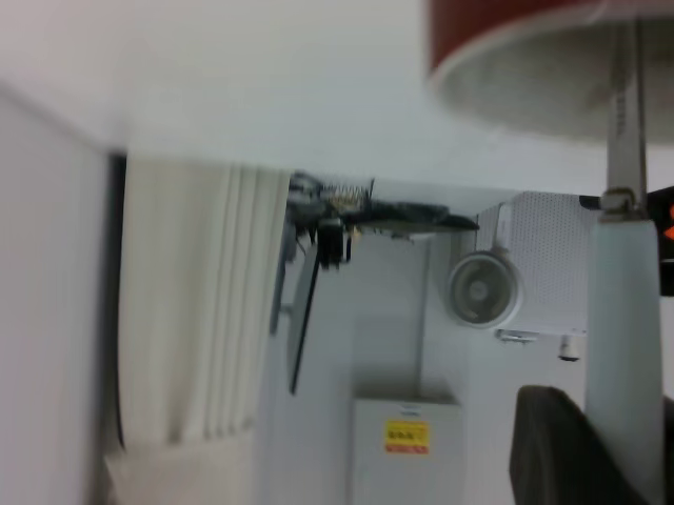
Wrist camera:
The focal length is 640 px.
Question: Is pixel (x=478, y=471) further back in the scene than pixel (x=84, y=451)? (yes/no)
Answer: Yes.

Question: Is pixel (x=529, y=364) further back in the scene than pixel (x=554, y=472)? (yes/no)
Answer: Yes.

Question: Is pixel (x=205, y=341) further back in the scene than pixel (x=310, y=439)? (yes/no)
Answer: No.

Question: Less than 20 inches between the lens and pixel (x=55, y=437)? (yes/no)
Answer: No.

